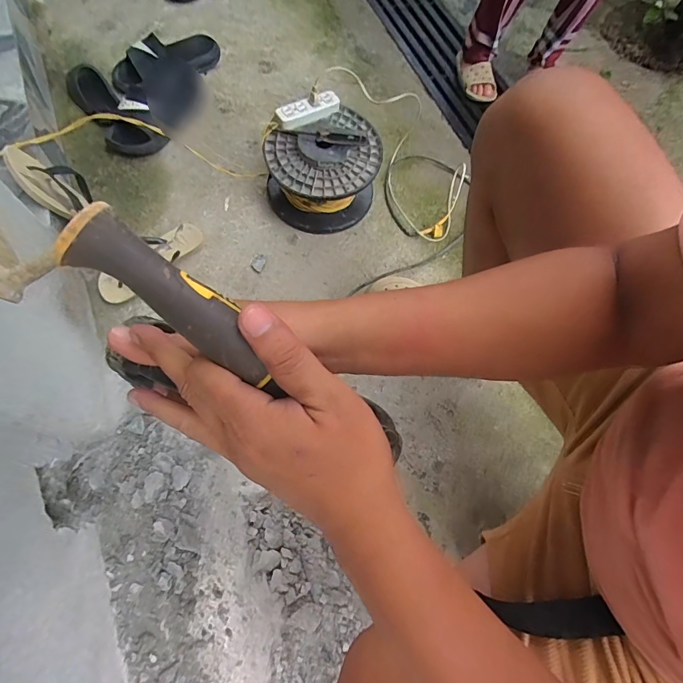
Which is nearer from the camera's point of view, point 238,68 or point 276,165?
point 276,165

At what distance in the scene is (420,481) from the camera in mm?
724

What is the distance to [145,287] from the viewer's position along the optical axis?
198mm

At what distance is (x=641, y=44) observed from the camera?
1239mm

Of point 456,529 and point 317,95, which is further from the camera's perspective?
point 317,95

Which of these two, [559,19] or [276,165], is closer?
[276,165]

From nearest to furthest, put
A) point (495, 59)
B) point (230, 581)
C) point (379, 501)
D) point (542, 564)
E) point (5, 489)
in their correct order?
point (379, 501), point (542, 564), point (5, 489), point (230, 581), point (495, 59)

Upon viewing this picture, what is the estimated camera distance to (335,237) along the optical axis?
0.891 m

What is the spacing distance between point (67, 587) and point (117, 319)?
1.474 feet

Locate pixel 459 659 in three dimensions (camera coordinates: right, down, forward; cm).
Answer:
(5.9, 15.9, 20.2)

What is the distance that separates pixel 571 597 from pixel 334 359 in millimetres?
325

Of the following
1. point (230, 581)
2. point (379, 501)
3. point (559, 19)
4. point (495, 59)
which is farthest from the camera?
point (495, 59)

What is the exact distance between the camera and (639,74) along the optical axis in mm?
1193

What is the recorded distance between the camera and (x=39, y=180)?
683 mm

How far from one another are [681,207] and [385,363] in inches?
12.00

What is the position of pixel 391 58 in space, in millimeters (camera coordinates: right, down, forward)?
(134, -765, 1093)

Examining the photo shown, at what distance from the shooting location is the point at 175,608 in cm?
61.5

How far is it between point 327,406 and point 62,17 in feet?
4.548

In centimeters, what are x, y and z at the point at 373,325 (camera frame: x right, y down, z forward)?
(2.2, -1.1, 27.2)

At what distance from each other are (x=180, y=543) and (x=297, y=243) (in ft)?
1.994

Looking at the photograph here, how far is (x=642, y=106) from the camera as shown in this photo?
44.62 inches

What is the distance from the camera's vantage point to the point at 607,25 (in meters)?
1.263

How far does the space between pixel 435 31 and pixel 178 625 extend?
1.508 metres
